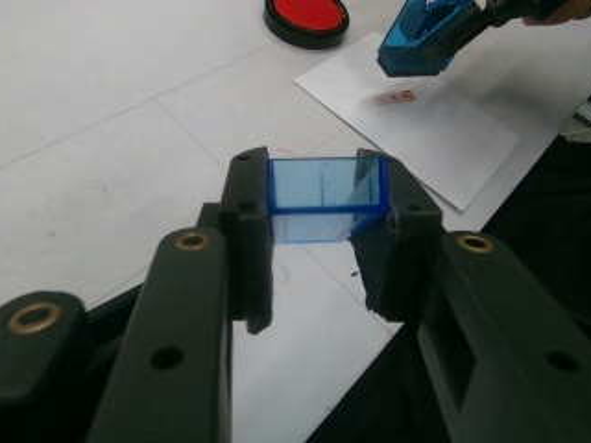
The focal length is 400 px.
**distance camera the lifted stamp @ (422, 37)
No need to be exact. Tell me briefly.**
Estimated at 26 centimeters.

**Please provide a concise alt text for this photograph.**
A dark gripper holds a transparent blue plastic piece above a pale work surface.

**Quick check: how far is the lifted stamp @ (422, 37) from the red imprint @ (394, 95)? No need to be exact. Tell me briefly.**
Roughly 5 centimeters in a straight line.

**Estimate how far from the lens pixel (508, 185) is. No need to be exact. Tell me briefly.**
28 centimeters from the camera.

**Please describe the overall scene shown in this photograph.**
Two dark jaws in the foreground grip a clear blue plastic piece over a pale surface marked with thin lines. Farther back, a round black item with a red face rests near a white sheet that bears a small red mark. At the upper right, a second dark tool holds another clear blue object above the sheet.

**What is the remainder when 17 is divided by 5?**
The remainder is 2.

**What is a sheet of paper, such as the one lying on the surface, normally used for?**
Writing, drawing or printing on

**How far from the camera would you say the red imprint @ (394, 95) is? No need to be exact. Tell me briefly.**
Approximately 30 centimeters.

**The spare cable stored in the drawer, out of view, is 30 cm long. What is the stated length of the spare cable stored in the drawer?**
30 cm

